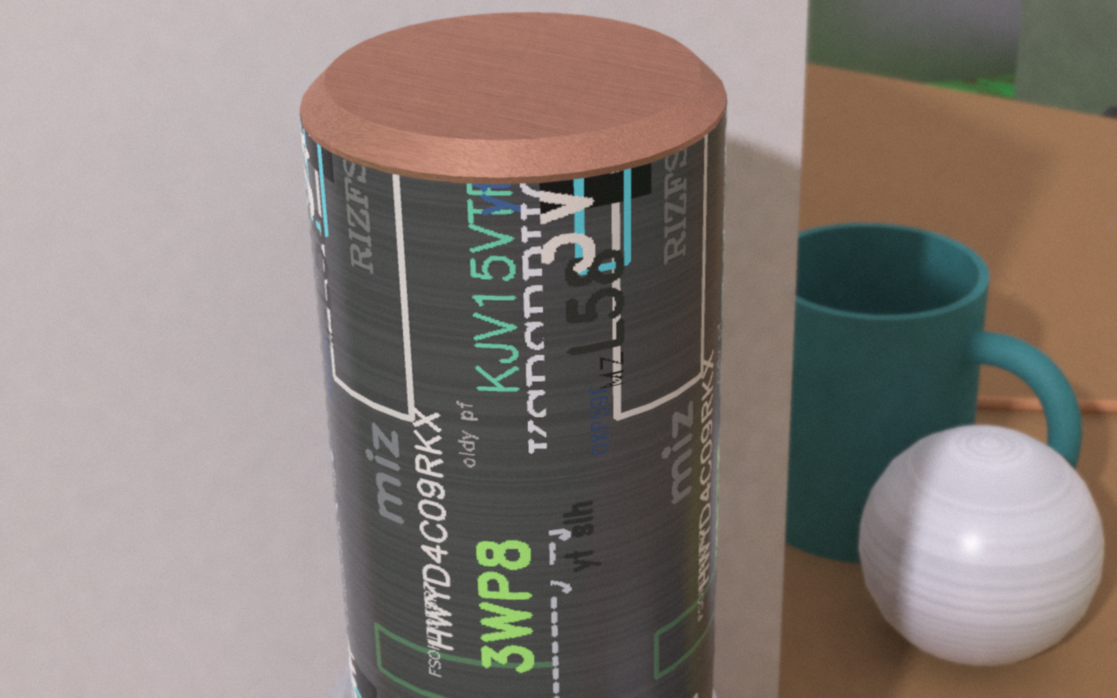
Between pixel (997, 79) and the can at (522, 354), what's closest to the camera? The can at (522, 354)
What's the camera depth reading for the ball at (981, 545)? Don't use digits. Forty-nine centimetres
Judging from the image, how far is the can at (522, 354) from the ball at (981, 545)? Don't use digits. Twenty-five centimetres
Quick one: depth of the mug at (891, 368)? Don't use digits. Fifty-four centimetres
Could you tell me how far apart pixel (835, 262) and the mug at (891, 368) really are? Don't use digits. Six centimetres
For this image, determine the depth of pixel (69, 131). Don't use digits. Thirty-three centimetres
